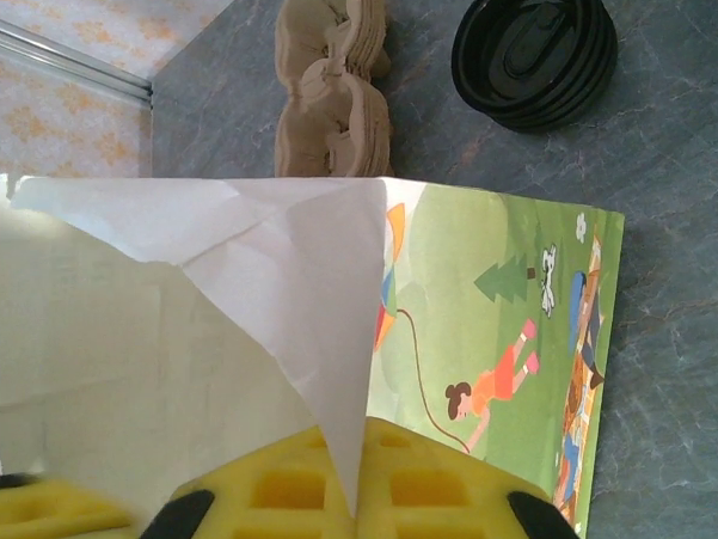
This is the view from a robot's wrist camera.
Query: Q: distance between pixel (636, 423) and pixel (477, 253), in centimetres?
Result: 20.6
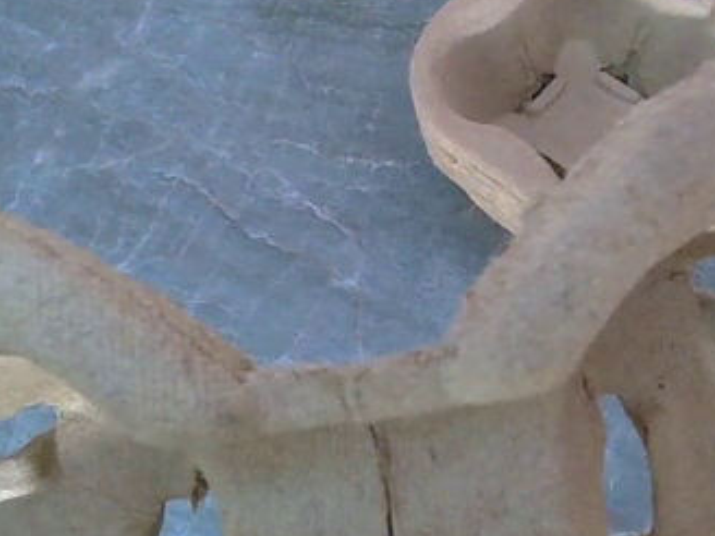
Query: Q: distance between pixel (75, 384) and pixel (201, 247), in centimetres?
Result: 28.7
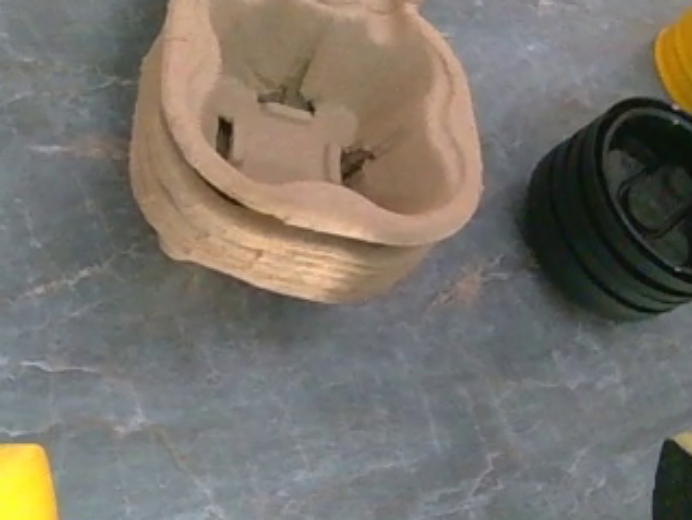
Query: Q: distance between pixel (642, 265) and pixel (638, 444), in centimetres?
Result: 8.6
